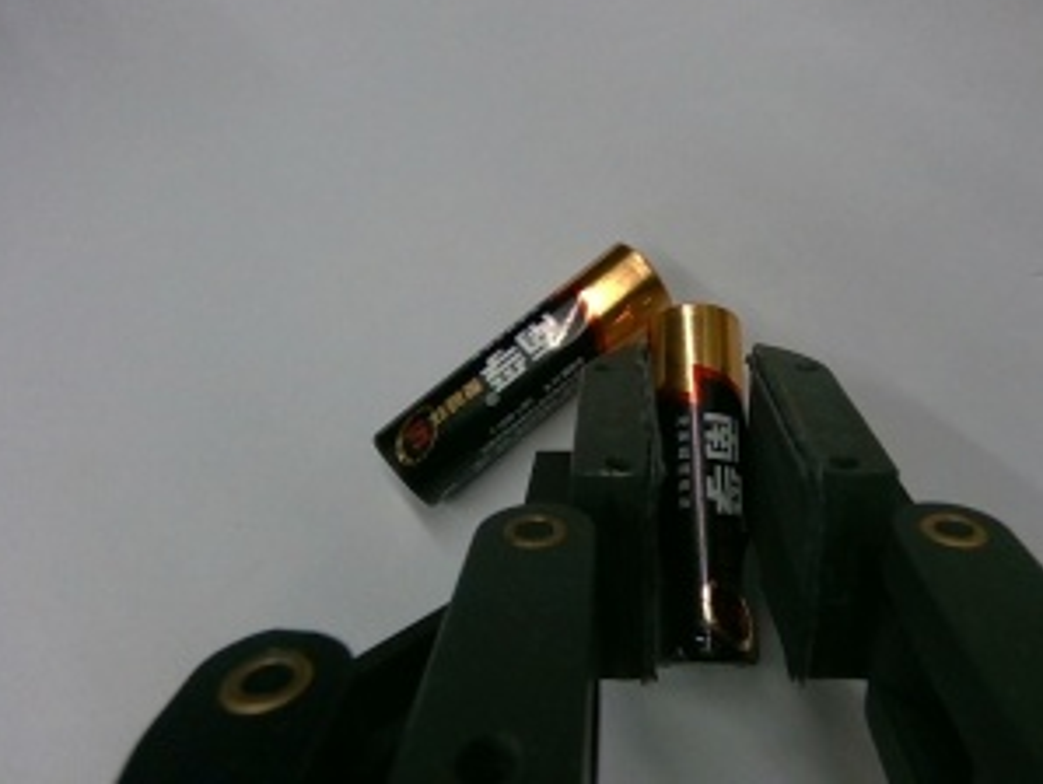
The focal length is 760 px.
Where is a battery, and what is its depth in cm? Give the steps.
Location: (463, 425)
Edge pixels: (401, 474), (653, 273)
Size in pixels = √((653 - 401)² + (474 - 273)²) = 322 px
Actual size ≈ 4.8 cm
Distance from the camera = focal length × actual size / size in pixels = 760 × 4.8 / 322 = 11.3 cm
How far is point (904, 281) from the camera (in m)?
0.12
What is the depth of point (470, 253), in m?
0.14
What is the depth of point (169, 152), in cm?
16.2
